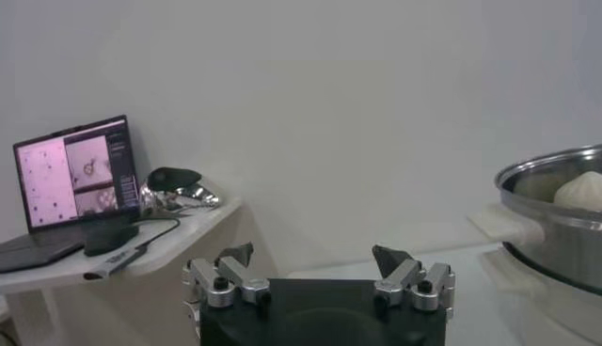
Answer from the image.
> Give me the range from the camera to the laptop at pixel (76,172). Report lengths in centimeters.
Roughly 79.4 centimeters.
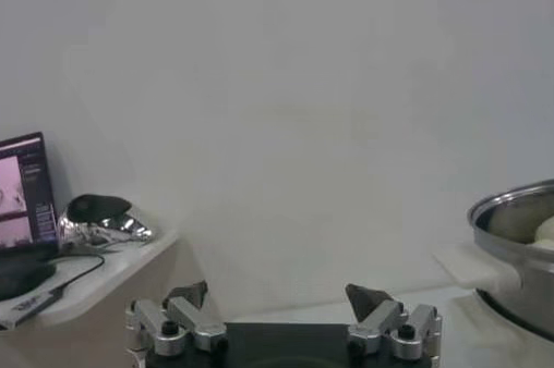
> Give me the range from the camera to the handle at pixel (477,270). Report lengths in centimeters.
Roughly 31.3 centimeters.
